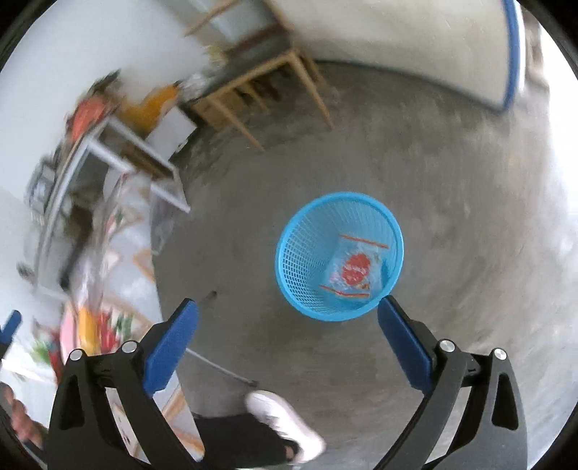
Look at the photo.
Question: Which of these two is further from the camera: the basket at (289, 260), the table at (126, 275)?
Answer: the basket

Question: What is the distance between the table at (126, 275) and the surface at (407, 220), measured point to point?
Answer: 0.664m

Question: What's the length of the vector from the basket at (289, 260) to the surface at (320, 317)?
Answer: 0.151m

